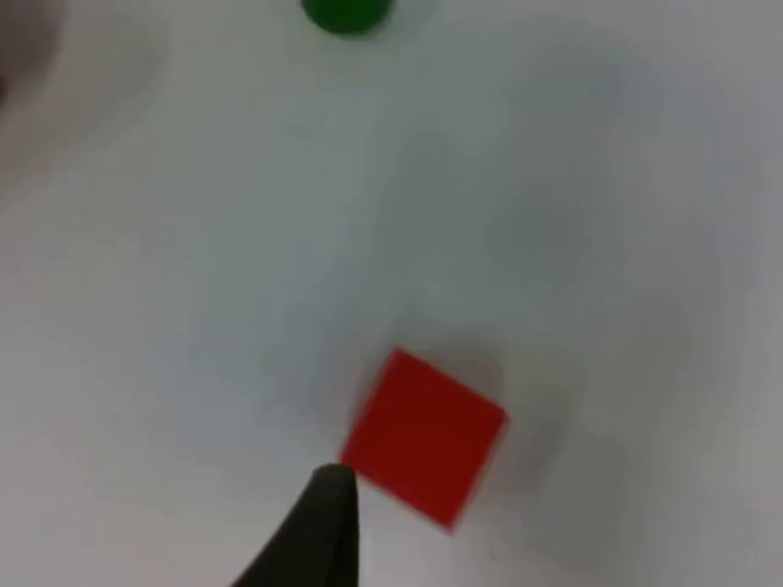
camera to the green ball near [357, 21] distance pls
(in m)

approximately 0.344 m

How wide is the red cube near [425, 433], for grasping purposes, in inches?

approximately 1.9 in

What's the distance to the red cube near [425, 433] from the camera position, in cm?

approximately 27.6 cm

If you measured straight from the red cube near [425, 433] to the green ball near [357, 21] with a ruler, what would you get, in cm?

approximately 19.3 cm

